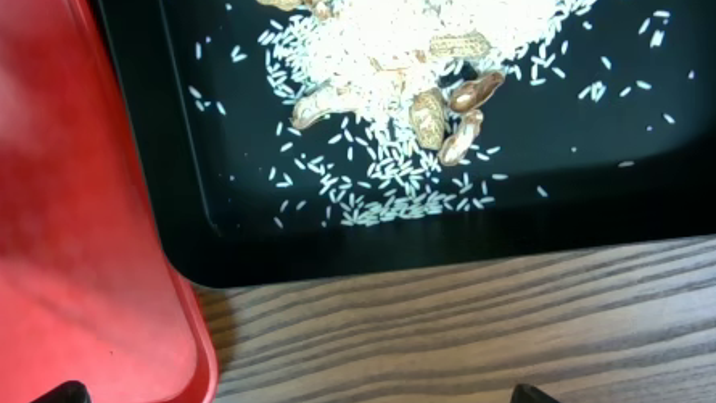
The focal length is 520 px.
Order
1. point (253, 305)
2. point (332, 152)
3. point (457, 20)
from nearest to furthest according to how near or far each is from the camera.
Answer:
point (457, 20) < point (332, 152) < point (253, 305)

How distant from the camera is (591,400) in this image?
0.928ft

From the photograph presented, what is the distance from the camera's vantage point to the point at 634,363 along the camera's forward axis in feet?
0.907

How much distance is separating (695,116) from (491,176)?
0.287 feet

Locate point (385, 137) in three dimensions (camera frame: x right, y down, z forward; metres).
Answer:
(0.012, -0.029, 0.242)

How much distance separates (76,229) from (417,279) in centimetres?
17.7

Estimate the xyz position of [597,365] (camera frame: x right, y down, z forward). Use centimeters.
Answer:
(12.0, 8.3, 27.7)

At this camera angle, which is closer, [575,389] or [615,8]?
[615,8]

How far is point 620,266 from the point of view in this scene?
10.33 inches

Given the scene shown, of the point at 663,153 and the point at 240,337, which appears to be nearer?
the point at 663,153

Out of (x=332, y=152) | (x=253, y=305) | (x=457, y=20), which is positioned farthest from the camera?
(x=253, y=305)

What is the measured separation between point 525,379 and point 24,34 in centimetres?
30.1

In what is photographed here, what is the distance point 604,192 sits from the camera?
0.250 m

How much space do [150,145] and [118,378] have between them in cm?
14.8

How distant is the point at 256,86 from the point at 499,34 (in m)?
0.107

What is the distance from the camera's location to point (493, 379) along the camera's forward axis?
0.279 metres

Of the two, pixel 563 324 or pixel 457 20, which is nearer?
pixel 457 20

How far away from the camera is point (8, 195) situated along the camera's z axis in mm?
251

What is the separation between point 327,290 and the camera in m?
0.266

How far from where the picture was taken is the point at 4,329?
0.272 m

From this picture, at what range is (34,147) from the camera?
0.244m

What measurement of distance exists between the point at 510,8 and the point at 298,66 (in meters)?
0.091

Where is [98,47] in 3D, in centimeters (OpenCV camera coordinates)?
(-11.4, -6.8, 21.9)
